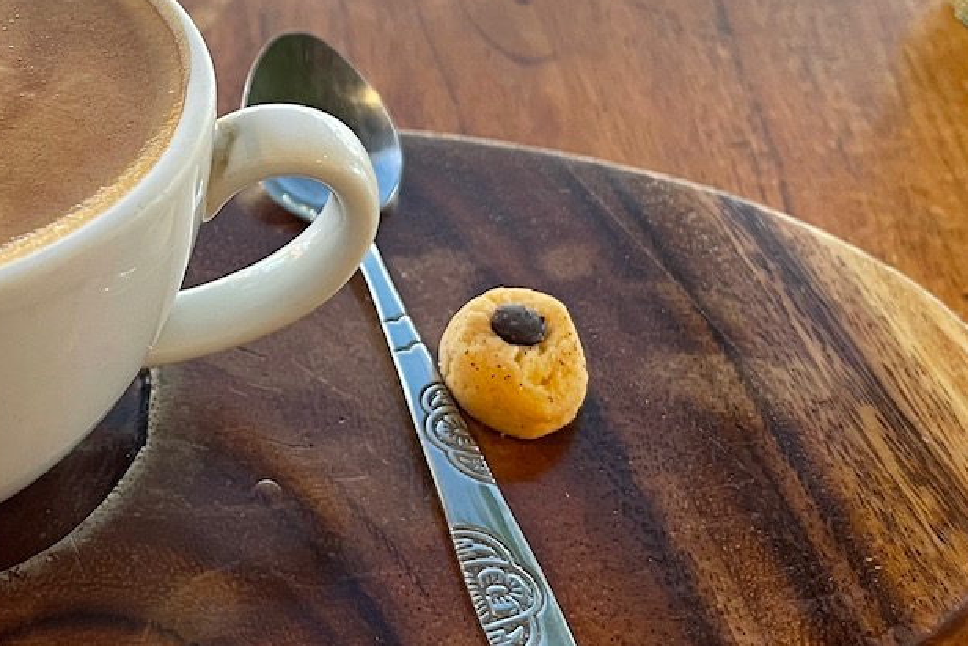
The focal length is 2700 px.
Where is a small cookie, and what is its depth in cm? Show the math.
Position in the image: (516, 362)
Edges: (469, 300), (568, 426)
Span in pixels = √((568 − 469)² + (426 − 300)²) = 160 px
Physical span ≈ 2.1 cm
Depth = focal length × physical span / span in pixels = 2700 × 2.1 / 160 = 35.4 cm
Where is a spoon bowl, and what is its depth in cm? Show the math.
Position in the image: (329, 96)
Edges: (280, 35), (388, 211)
Span in pixels = √((388 − 280)² + (211 − 35)²) = 206 px
Physical span ≈ 3.3 cm
Depth = focal length × physical span / span in pixels = 2700 × 3.3 / 206 = 43.3 cm
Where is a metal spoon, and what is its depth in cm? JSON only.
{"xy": [437, 417], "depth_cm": 35.6}
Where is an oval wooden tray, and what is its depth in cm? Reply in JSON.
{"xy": [337, 550], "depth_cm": 33.5}
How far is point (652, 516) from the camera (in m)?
0.34
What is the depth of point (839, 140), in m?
0.43
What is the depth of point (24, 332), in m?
0.31
